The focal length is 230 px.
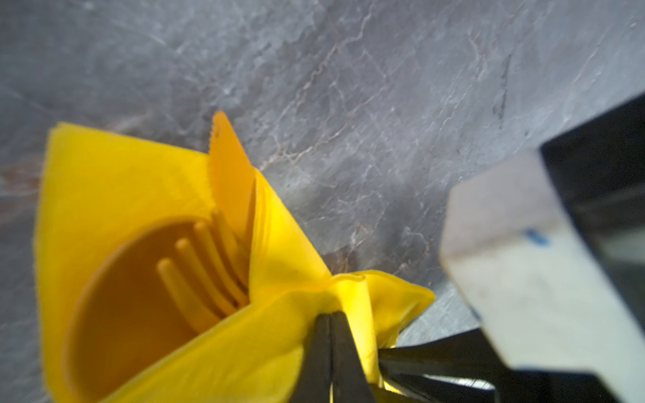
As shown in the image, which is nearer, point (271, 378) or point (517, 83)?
point (271, 378)

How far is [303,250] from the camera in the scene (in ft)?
0.279

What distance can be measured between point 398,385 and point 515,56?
173 mm

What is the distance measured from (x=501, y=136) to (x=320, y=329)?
0.138m

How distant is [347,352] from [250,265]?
0.040 metres

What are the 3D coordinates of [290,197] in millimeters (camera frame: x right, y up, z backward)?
(-13, 0, -81)

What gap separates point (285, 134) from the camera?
0.245ft

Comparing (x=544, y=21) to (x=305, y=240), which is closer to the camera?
(x=305, y=240)

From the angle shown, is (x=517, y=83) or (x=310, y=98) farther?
(x=517, y=83)

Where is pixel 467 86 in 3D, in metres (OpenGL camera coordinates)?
(0.067, 0.050, -0.107)

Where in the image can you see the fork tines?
(206, 275)

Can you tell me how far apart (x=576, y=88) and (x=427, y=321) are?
183 mm

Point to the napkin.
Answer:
(244,348)

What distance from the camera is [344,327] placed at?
0.083 m

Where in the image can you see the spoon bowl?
(128, 314)

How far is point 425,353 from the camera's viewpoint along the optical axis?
0.103 meters

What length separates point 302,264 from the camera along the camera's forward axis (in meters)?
0.085

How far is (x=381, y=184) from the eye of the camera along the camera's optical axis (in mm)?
100

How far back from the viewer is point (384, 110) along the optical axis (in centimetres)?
9.0

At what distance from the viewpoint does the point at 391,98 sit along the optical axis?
90mm
